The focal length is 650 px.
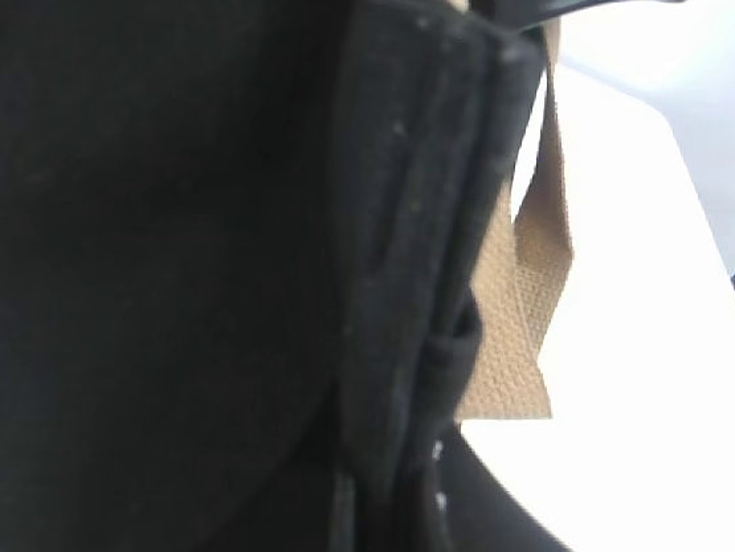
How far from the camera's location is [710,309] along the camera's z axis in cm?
28.8

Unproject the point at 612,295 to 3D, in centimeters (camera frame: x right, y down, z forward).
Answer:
(10.0, 0.8, 26.6)

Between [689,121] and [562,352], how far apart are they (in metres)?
0.299

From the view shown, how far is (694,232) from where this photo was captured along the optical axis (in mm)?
327

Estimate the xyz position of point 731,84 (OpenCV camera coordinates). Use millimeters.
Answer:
(241, -127, 429)

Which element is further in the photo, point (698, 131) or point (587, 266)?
point (698, 131)

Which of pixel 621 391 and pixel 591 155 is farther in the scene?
pixel 591 155

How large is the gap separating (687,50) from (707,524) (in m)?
0.326

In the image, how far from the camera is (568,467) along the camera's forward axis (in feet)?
0.649

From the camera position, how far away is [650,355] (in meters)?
0.251

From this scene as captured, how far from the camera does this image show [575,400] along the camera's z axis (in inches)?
8.59

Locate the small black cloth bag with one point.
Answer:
[145,278]

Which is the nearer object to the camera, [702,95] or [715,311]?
[715,311]

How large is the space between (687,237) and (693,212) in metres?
0.027

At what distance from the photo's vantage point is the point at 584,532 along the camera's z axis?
18.5 centimetres

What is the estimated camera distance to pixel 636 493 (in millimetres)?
203

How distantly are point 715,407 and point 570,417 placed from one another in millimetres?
75

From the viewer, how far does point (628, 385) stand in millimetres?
234
